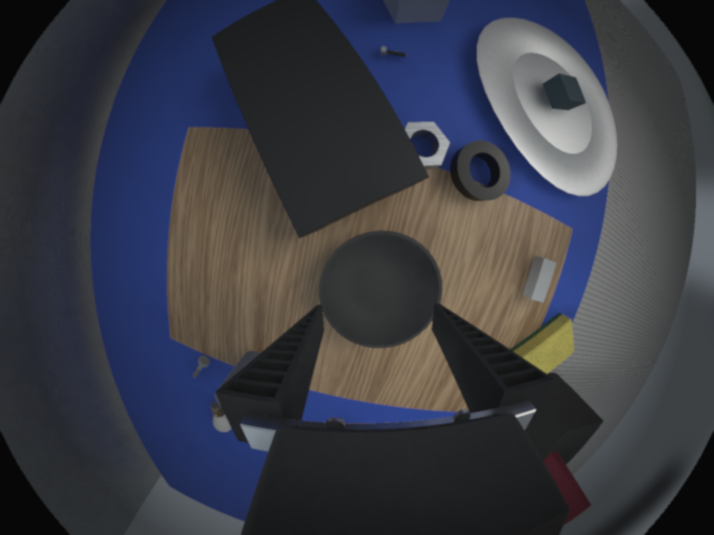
Q1. What depth would a depth sensor at the camera report for the nut seen at column 432, row 139?
A1. I'd estimate 0.183 m.

Q2. From where the camera sits, does the block seen at column 538, row 278 lie nearer than the bolt seen at column 391, row 53?
A2. nope

Q3. What's the range from the camera to the sponge seen at column 548, row 344?
A3. Roughly 0.208 m.

Q4. Estimate the camera's range to the bowl seen at column 380, row 288.
A4. 0.220 m or so.

Q5. what is distance of the surface at column 141, row 132 to the camera
A5. That's 0.190 m.

